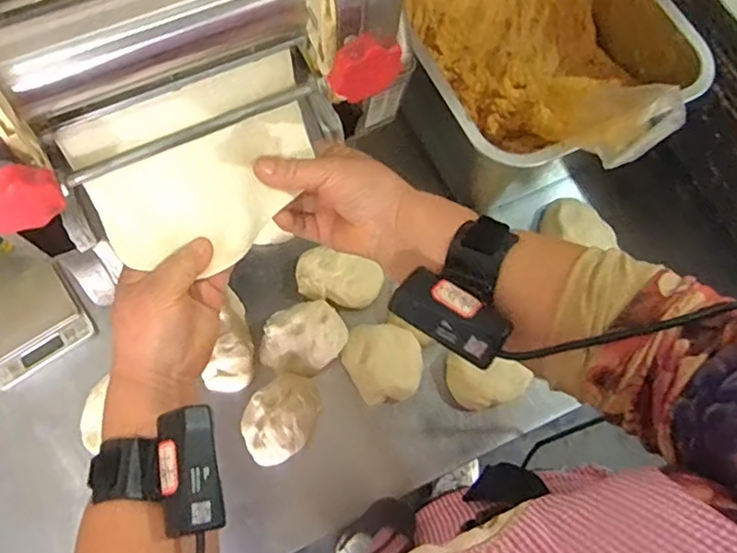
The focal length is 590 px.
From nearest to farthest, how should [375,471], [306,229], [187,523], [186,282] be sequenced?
[187,523] → [186,282] → [306,229] → [375,471]

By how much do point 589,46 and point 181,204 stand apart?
1.672ft

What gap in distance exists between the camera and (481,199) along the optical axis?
0.651 metres

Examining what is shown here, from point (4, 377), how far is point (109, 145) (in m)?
0.308

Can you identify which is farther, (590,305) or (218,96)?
(218,96)

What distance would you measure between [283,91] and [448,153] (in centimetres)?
28.1

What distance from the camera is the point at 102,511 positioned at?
34.4 centimetres

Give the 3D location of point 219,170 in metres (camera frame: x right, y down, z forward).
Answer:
(-0.106, -0.075, 0.415)

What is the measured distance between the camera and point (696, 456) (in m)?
0.316

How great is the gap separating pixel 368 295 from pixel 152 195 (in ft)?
0.846

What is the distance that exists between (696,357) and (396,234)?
0.623 feet

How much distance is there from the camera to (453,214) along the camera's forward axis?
39.7 cm

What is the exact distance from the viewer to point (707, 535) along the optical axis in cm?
25.2

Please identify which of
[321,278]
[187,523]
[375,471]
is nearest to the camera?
[187,523]

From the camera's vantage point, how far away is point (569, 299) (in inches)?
13.77

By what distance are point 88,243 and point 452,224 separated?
276 mm

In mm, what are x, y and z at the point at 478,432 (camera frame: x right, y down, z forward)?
(109, 156, 597)

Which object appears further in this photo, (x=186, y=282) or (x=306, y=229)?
(x=306, y=229)

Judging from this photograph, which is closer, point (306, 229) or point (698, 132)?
point (306, 229)

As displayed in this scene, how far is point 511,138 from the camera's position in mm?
574

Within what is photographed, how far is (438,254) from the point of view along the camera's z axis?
0.391 metres

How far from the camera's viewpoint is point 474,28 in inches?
25.51

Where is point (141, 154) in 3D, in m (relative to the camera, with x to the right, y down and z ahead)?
(-0.151, -0.081, 0.385)
